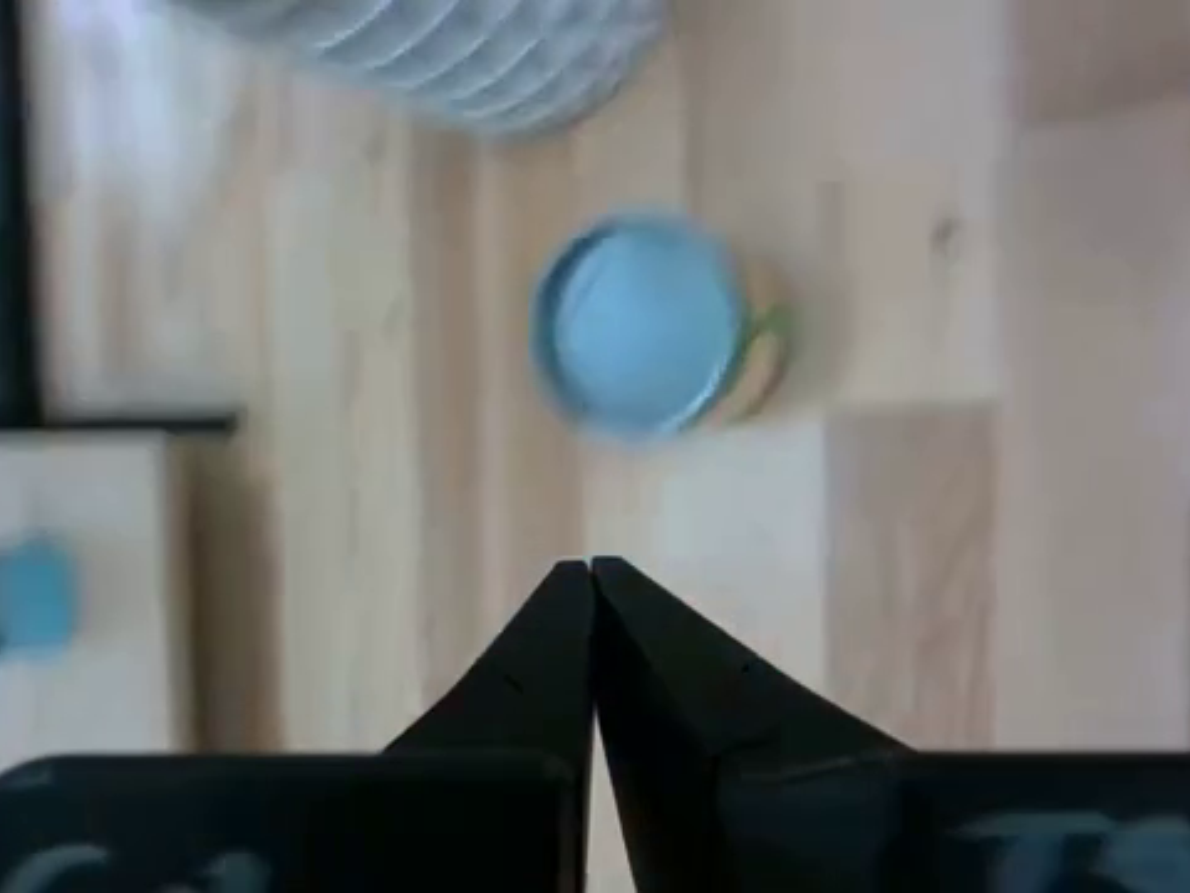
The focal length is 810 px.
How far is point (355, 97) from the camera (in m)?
0.360
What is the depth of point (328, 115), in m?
0.369
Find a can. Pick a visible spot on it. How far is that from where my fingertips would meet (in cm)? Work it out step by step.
Where the fingertips would meet: at (585, 596), depth: about 11.0 cm
Can: at (660, 318), depth: about 22.6 cm
Forward = object depth - fingertip depth = 22.6 - 11.0 = 11.6 cm
Right of the fingertips: about 3.2 cm
Down from the fingertips: about -5.8 cm
Total distance = sqrt(forward^2 + right^2 + down^2) = sqrt(11.6^2 + 3.2^2 + (-5.8)^2) = 13.4 cm
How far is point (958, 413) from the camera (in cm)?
23.3
